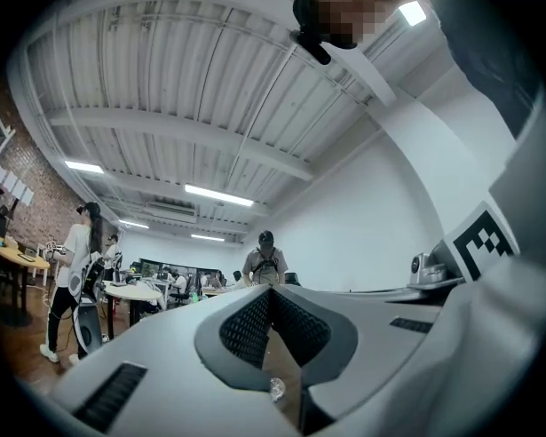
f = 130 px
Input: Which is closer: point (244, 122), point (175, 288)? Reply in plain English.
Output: Point (244, 122), it seems.
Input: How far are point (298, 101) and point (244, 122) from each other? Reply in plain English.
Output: About 2.6 feet.
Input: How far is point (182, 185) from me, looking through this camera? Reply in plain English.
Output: Depth: 9.0 feet.
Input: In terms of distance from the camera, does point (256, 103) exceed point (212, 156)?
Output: No.
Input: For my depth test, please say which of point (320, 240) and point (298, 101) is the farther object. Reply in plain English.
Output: Farther: point (320, 240)
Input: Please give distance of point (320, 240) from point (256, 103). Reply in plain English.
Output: roughly 7.2 feet
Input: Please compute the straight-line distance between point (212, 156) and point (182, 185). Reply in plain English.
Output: 4.2 feet
